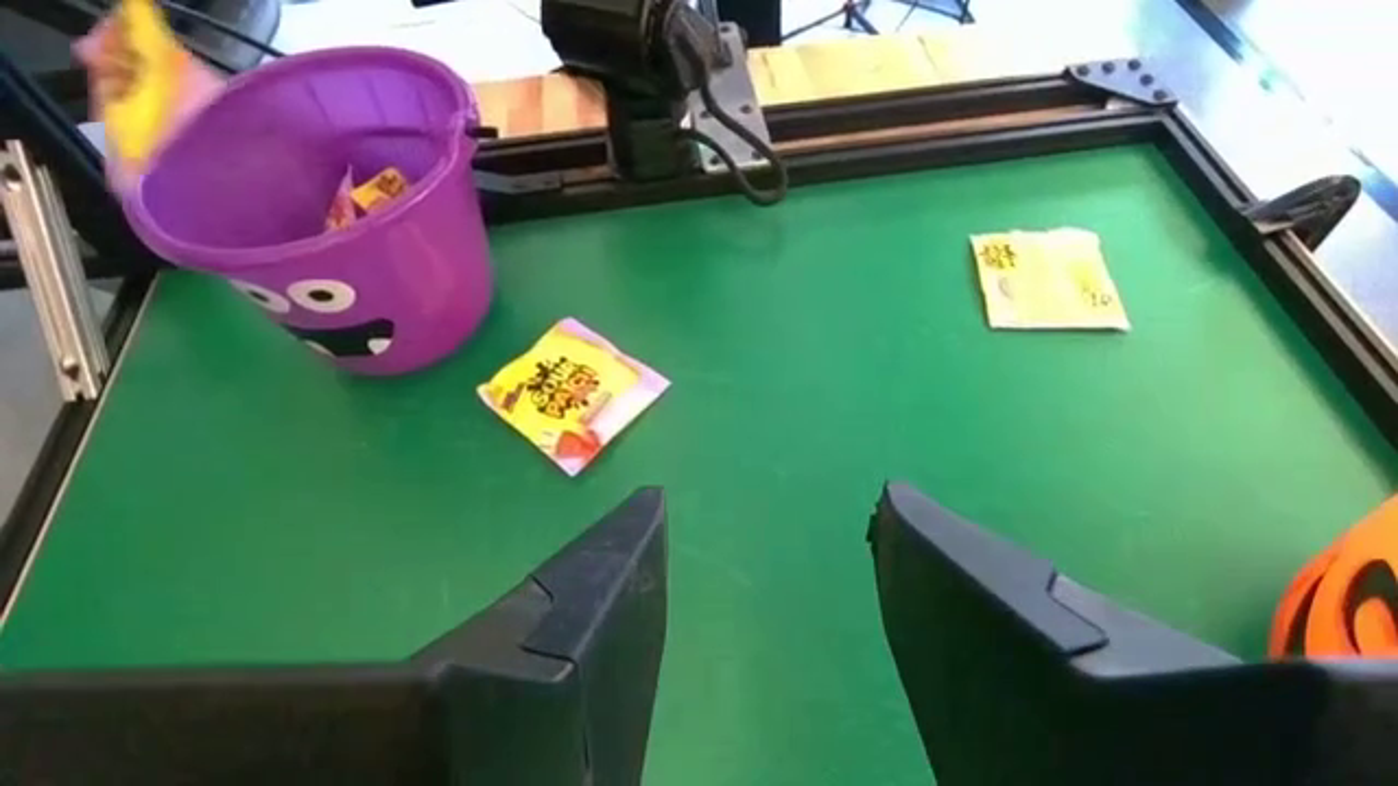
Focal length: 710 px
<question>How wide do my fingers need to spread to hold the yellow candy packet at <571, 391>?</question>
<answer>Maybe 7.4 centimetres.</answer>
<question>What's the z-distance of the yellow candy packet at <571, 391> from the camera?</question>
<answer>Maybe 40.5 centimetres.</answer>
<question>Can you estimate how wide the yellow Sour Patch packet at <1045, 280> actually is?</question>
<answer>8.1 centimetres or so.</answer>
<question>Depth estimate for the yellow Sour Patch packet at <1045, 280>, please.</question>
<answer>The depth is 44.0 centimetres.</answer>
